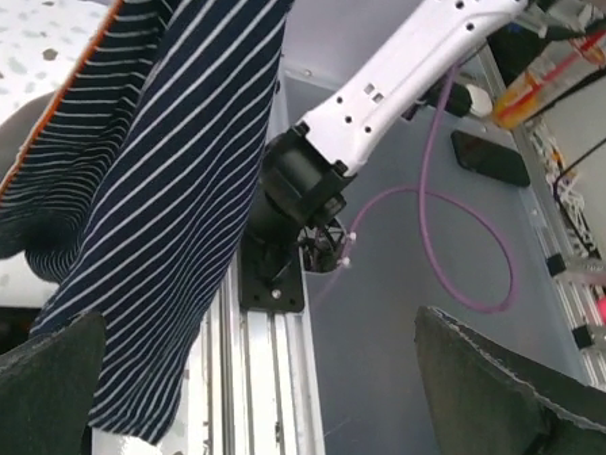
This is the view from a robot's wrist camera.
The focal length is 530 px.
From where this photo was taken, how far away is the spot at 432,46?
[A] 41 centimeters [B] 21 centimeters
A

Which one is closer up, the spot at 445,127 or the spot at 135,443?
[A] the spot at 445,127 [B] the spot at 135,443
B

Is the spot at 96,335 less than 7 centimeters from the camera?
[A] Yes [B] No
B

